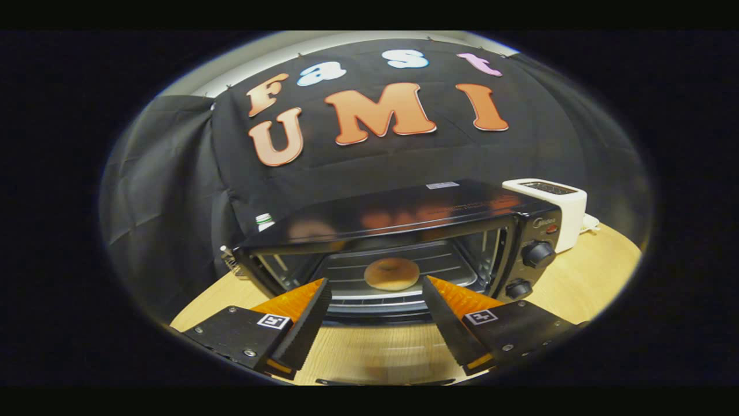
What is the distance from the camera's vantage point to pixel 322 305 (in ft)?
0.373

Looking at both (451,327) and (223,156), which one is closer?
(451,327)

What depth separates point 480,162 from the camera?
522mm

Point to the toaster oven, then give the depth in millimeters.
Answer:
[404,231], 162 millimeters

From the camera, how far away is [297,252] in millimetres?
185

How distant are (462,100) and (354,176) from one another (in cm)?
47.5

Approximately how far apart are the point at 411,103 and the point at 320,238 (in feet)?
1.776

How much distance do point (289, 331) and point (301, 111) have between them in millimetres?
690

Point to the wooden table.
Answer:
[584, 278]

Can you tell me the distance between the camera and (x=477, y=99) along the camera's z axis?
44.1cm

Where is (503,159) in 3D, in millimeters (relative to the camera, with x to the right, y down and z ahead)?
(464, -196, 503)

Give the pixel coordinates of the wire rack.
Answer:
(346,275)

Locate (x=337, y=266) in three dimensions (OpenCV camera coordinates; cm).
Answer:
(-6.4, 13.0, 34.7)

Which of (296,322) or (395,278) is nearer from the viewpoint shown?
(296,322)

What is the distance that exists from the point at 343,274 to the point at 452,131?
551mm

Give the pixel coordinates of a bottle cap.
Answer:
(264,220)

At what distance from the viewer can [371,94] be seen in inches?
19.32

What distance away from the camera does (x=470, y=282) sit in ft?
0.661

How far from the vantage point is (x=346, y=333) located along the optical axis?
0.740ft

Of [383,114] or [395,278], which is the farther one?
[383,114]

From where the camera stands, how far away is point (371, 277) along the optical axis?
0.894 feet
